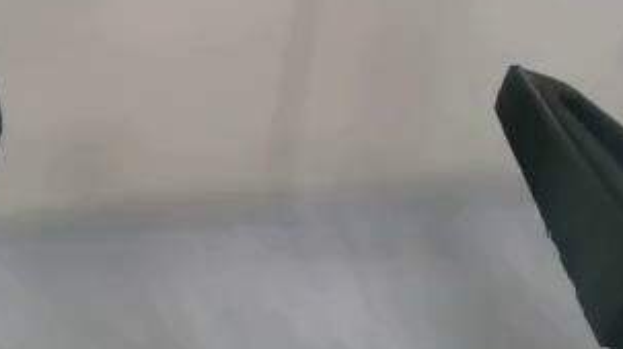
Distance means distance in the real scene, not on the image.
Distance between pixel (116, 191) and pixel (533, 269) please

0.631 m

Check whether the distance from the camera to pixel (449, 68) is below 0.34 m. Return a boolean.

false

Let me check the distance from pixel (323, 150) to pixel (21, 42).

0.406 m

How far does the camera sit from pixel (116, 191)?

0.835 m

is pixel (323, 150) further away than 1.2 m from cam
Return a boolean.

false

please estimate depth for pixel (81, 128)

0.726 m

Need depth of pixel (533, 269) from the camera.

1.071 m

